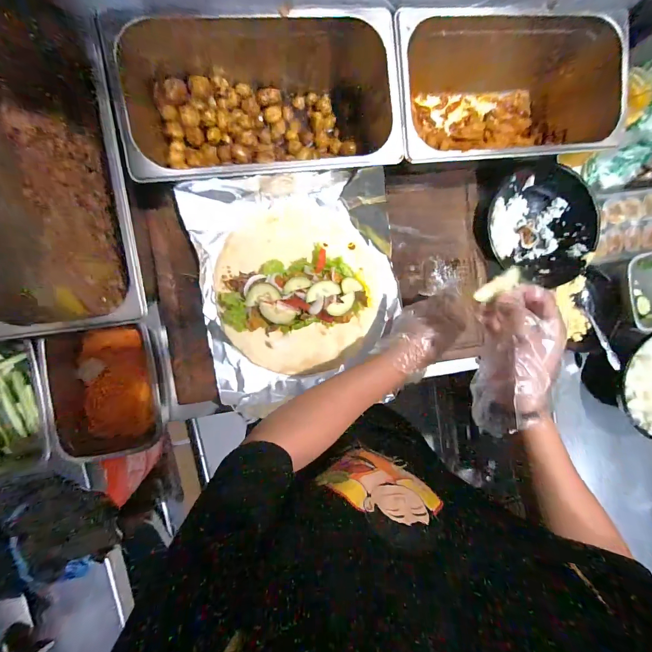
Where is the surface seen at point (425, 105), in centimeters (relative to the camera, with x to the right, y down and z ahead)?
(16.6, -36.3, 55.5)

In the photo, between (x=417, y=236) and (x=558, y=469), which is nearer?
(x=558, y=469)

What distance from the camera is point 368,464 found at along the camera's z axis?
326 millimetres

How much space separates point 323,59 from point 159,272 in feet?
1.261

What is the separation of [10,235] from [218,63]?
0.333 meters

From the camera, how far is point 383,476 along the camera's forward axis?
1.020ft

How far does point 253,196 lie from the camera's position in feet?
1.601

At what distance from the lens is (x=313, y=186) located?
0.502 meters

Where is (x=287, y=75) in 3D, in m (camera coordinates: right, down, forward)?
(-0.054, -0.359, 0.491)

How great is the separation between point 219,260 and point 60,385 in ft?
0.858

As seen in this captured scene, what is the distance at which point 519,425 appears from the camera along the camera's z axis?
0.311m

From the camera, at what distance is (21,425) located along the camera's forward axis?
1.584 ft

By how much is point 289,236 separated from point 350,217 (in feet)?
0.319

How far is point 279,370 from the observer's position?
1.651 ft

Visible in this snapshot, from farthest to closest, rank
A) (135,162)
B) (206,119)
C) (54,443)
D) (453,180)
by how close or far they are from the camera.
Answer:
(453,180)
(206,119)
(54,443)
(135,162)

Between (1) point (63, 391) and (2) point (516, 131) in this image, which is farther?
(2) point (516, 131)

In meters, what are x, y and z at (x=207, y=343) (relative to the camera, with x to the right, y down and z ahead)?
(-0.171, 0.028, 0.490)

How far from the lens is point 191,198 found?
46.8cm

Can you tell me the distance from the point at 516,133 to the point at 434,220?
0.759ft

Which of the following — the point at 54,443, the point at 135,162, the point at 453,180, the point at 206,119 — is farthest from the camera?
the point at 453,180

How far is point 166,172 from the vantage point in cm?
40.2

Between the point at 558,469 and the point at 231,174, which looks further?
the point at 231,174

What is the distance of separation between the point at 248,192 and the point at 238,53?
0.171 meters
